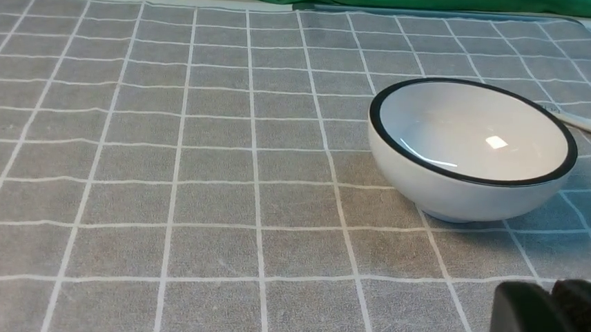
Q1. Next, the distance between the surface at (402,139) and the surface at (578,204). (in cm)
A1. Approx. 11.9 cm

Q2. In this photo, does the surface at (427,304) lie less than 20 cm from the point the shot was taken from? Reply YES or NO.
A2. NO

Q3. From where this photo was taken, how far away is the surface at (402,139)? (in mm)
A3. Approx. 369 mm

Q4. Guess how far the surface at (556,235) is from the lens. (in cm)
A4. Approx. 35.9 cm

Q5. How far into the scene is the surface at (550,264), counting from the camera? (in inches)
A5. Approx. 13.4 in

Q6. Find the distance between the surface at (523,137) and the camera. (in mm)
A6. Approx. 370 mm

